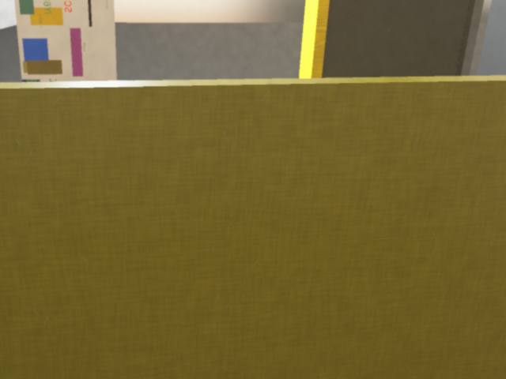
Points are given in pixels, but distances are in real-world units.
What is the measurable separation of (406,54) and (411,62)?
18mm

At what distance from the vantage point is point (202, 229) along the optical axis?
96.4 cm

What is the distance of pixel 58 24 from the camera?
2.686 metres

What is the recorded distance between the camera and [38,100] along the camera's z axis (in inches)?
33.05

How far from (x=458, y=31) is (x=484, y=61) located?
1.560 meters

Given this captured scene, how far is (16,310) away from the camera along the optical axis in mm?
965

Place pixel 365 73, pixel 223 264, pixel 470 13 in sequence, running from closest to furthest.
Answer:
pixel 223 264, pixel 470 13, pixel 365 73

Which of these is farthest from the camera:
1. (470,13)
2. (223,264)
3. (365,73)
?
(365,73)

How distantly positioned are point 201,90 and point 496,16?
2058 millimetres

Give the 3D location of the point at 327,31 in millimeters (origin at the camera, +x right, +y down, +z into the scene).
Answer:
(140, -295, 1365)

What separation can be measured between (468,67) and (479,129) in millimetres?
459

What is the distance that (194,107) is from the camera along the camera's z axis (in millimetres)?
882

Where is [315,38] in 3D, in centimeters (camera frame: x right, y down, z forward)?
(24.9, -60.8, 293.0)

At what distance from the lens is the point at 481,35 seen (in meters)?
6.077

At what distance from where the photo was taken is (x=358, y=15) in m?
1.325

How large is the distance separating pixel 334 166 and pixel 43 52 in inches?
79.95

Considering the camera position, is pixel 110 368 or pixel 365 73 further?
pixel 365 73

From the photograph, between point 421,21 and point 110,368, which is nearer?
point 110,368

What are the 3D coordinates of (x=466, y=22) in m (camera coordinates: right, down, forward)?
(0.369, -0.288, 1.259)

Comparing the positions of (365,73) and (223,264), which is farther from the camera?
(365,73)

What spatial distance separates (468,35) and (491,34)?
1.519 meters

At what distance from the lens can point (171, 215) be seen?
3.102 ft

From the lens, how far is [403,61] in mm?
1327
